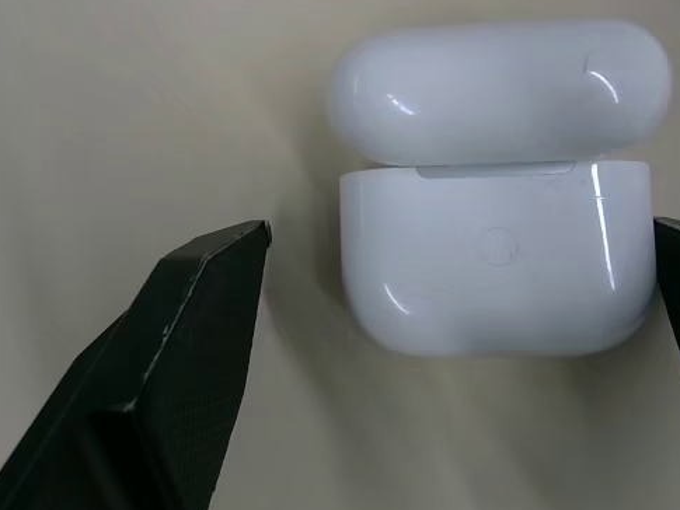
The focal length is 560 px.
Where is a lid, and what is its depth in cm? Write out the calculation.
Location: (561, 88)
Endpoints: (329, 102), (669, 84)
Size in the image = √((669 - 329)² + (102 - 84)²) = 340 px
Actual size ≈ 5.1 cm
Depth = focal length · actual size / size in the image = 560 · 5.1 / 340 = 8.4 cm
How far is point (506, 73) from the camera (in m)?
0.081
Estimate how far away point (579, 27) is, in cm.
8.2
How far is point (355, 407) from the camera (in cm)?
11.0
